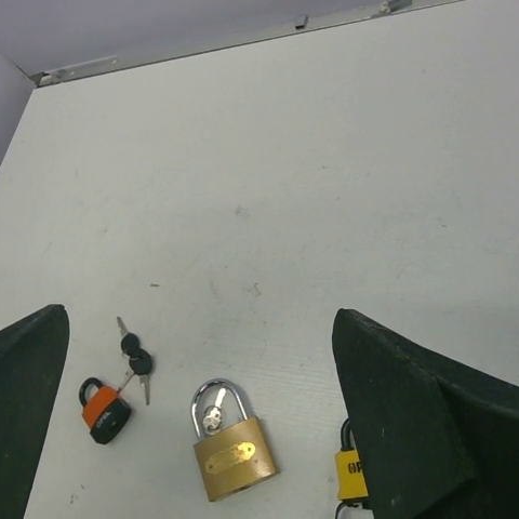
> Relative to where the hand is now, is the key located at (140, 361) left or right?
left
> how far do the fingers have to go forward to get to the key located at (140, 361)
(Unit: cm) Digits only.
16
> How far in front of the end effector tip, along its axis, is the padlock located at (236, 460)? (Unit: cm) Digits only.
4
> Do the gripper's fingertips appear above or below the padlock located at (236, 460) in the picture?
above
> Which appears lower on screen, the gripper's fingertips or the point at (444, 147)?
the gripper's fingertips
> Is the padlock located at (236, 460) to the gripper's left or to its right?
right
